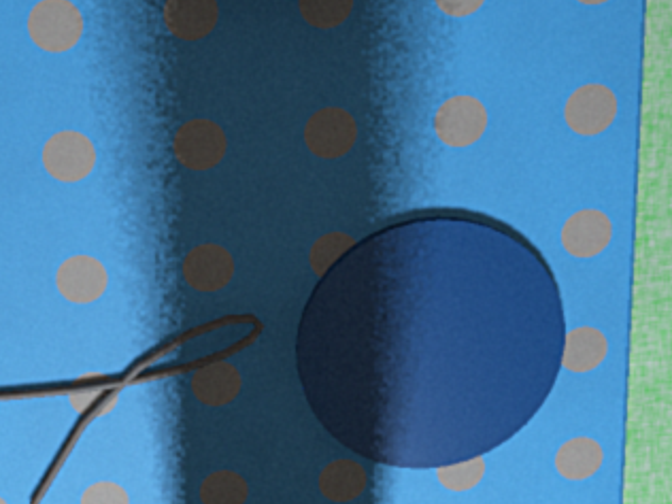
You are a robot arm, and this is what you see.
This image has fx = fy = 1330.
**How far away from the viewer does the coaster seen at (430, 343) sit?
(A) 0.100 meters (B) 0.209 meters (C) 0.438 meters (D) 0.917 meters**
C

**how far between point (660, 183) and the coaster seen at (430, 343)
(A) 0.346 meters (B) 0.082 meters (C) 0.710 meters (D) 0.168 meters**
C

**Estimate the camera's range to point (517, 103).
(A) 0.421 meters (B) 0.744 meters**
A

**Report the depth value at point (383, 379).
(A) 0.200 meters (B) 0.091 meters (C) 0.963 meters (D) 0.439 meters**
D

**Calculate the distance from point (517, 103) to point (556, 101).**
0.012 meters

**For this image, determine the depth of point (656, 75).
(A) 1.076 meters (B) 2.693 meters (C) 1.702 meters (D) 0.680 meters**
A

